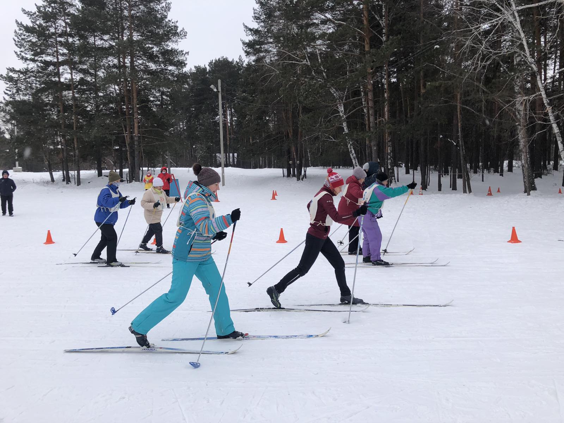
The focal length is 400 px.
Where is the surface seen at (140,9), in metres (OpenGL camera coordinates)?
(-9.50, 13.53, -26.92)

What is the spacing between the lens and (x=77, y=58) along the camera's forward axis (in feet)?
96.9

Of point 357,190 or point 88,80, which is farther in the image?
point 88,80

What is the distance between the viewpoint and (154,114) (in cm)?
2978

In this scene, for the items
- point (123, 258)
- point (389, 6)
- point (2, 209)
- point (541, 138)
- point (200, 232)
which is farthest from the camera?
point (541, 138)

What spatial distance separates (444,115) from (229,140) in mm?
34831

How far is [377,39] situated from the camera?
21344 millimetres

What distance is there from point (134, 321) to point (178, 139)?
2788 centimetres

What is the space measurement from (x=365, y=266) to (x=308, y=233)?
107 inches

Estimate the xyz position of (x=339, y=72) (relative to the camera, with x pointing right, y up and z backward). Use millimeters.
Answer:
(2938, 7106, -20500)

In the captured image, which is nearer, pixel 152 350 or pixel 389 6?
pixel 152 350

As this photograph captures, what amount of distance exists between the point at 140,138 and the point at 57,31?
981cm

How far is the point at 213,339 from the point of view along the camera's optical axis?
4.47 m

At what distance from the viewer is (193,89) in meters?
46.7

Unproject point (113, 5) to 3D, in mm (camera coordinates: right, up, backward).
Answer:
(-11140, 13608, -26562)

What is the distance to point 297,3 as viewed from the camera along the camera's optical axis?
2216cm

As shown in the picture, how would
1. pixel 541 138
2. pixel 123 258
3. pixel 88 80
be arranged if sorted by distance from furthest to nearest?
pixel 88 80
pixel 541 138
pixel 123 258

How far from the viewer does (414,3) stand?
18484 millimetres

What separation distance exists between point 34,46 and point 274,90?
686 inches

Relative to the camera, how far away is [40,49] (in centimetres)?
2892

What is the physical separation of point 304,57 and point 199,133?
29368mm

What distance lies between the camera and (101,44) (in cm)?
2867

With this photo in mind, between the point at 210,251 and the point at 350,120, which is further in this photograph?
the point at 350,120
